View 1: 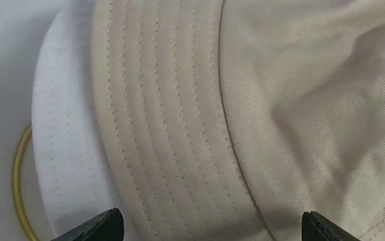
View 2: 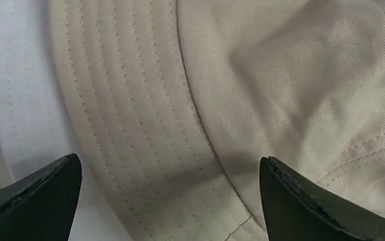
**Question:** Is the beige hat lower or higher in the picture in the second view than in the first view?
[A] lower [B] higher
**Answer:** B

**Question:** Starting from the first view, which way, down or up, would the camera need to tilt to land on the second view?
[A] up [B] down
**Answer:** B

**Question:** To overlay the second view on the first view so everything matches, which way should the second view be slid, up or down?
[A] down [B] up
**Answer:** A

